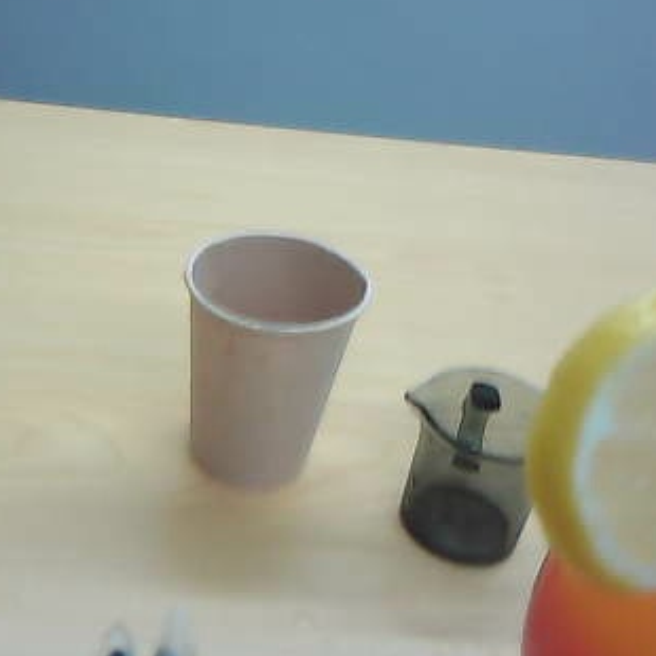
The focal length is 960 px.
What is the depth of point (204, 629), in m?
0.349
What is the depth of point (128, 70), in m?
0.735
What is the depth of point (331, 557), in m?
0.386
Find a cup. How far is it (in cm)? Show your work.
Position in the image: (280, 299)
Edge pixels: (278, 233), (278, 485)
Apparent size = 485 - 233 = 252 px
Actual size ≈ 10.8 cm
Distance from the camera = focal length · actual size / apparent size = 960 · 10.8 / 252 = 41.1 cm
